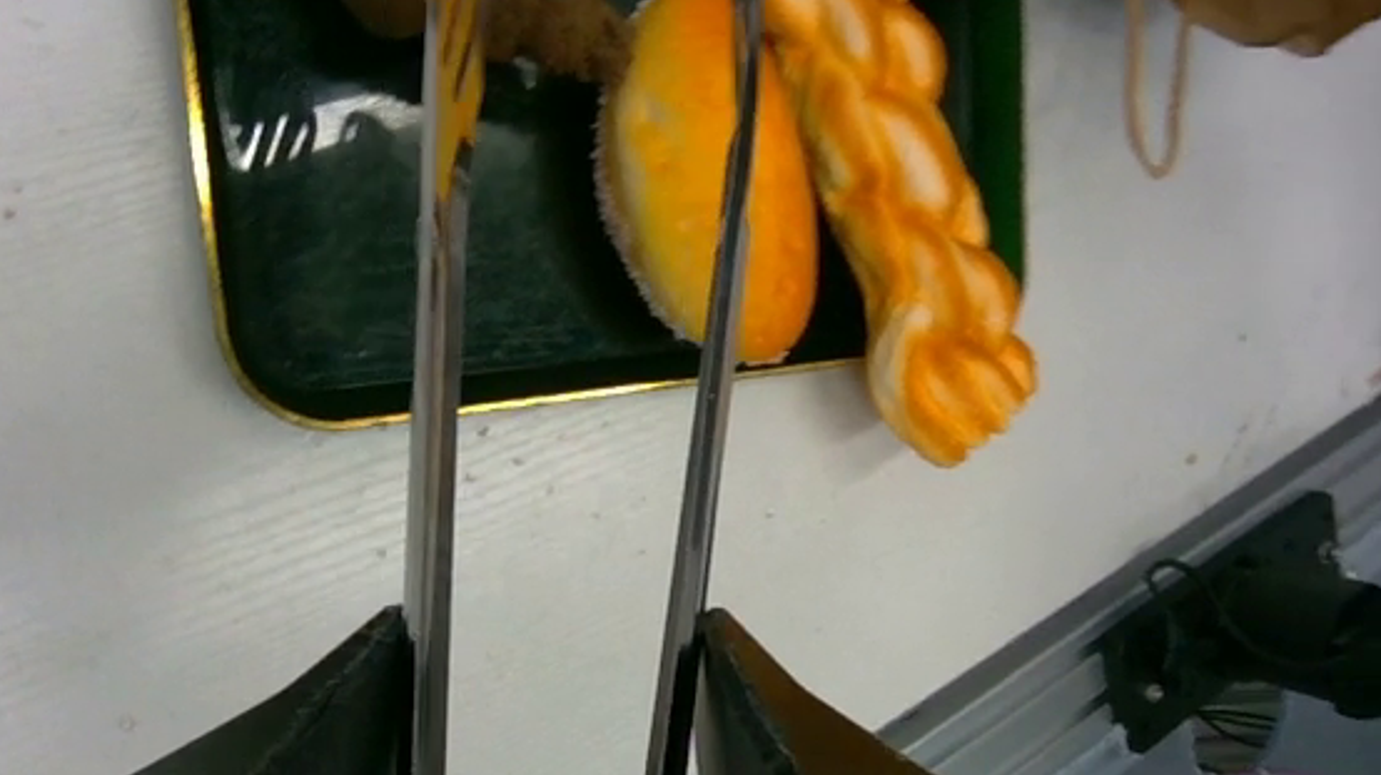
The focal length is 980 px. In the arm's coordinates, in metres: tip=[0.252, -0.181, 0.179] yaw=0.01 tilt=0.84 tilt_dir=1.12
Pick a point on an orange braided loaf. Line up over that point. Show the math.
Orange braided loaf: at (950, 372)
Going straight down, the gripper lands at: (339, 470)
Gap right in the image ≈ 0.213 m
Gap up in the image ≈ 0.030 m
Image right, in the arm's axes = (cos(yaw), sin(yaw)) = (cos(0.01), sin(0.01)) = (1.000, 0.010)
Image up, in the arm's axes = (-sin(yaw), cos(yaw)) = (-0.010, 1.000)
Move = gap right × image right + gap up × image up = 0.213 × (1.000, 0.010) + 0.030 × (-0.010, 1.000) = (0.213, 0.032) m
New position = tip + move = (0.252, -0.181) + (0.213, 0.032) = (0.465, -0.149) m
Distance to move = √(0.213² + 0.032²) = 0.215 m
Already lined up (within 0.02 m)? 0.215 ≥ 0.02, so no
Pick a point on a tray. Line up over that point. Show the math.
Tray: at (302, 115)
Going straight down, the gripper lands at: (339, 470)
Gap right in the image ≈ -0.009 m
Gap up in the image ≈ 0.104 m
Image right, in the arm's axes = (cos(yaw), sin(yaw)) = (cos(0.01), sin(0.01)) = (1.000, 0.010)
Image up, in the arm's axes = (-sin(yaw), cos(yaw)) = (-0.010, 1.000)
Move = gap right × image right + gap up × image up = -0.009 × (1.000, 0.010) + 0.104 × (-0.010, 1.000) = (-0.010, 0.104) m
New position = tip + move = (0.252, -0.181) + (-0.010, 0.104) = (0.242, -0.077) m
Distance to move = √((-0.010)² + 0.104²) = 0.104 m
Already lined up (within 0.02 m)? 0.104 ≥ 0.02, so no
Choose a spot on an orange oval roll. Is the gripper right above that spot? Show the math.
Orange oval roll: at (664, 128)
Going straight down, the gripper lands at: (339, 470)
Gap right in the image ≈ 0.086 m
Gap up in the image ≈ 0.102 m
Image right, in the arm's axes = (cos(yaw), sin(yaw)) = (cos(0.01), sin(0.01)) = (1.000, 0.010)
Image up, in the arm's axes = (-sin(yaw), cos(yaw)) = (-0.010, 1.000)
Move = gap right × image right + gap up × image up = 0.086 × (1.000, 0.010) + 0.102 × (-0.010, 1.000) = (0.085, 0.103) m
New position = tip + move = (0.252, -0.181) + (0.085, 0.103) = (0.337, -0.078) m
Distance to move = √(0.085² + 0.103²) = 0.134 m
Lined up (within 0.02 m)? 0.134 ≥ 0.02, so no
